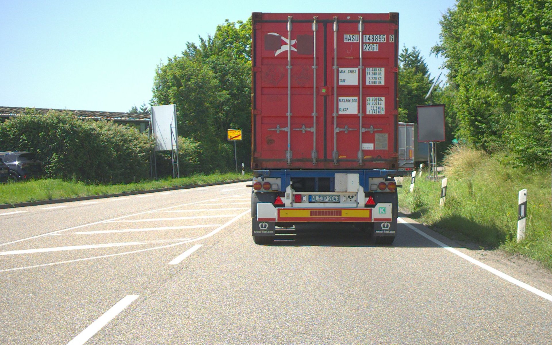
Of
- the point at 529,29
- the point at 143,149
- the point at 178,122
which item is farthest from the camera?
the point at 178,122

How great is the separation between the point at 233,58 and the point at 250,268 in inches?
2347

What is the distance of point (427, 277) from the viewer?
12584mm

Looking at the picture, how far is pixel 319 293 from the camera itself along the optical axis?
11.1 m

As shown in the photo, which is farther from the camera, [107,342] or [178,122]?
[178,122]

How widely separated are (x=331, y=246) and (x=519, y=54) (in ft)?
46.1

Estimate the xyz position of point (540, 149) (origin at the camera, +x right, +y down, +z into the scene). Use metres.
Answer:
(7.51, -0.55, 27.76)

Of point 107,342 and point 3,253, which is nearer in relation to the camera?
point 107,342

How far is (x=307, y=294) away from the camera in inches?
430

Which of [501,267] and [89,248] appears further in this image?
[89,248]

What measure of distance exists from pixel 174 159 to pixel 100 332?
149ft

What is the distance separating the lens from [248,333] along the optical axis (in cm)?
845

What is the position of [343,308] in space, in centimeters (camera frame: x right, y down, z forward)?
(71, 141, 1000)

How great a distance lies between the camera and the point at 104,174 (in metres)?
43.2

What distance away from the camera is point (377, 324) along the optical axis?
353 inches

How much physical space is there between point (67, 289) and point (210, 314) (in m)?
2.51

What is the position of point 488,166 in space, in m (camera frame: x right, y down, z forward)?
(7.82, -0.08, 35.91)

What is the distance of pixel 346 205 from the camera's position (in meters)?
15.8

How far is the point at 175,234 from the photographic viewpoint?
19308mm

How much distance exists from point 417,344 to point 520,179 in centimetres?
2188

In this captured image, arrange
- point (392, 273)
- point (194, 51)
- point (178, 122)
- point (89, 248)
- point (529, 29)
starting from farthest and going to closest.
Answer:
point (194, 51) → point (178, 122) → point (529, 29) → point (89, 248) → point (392, 273)

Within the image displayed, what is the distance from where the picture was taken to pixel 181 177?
5485 centimetres

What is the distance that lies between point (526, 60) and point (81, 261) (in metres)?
17.9
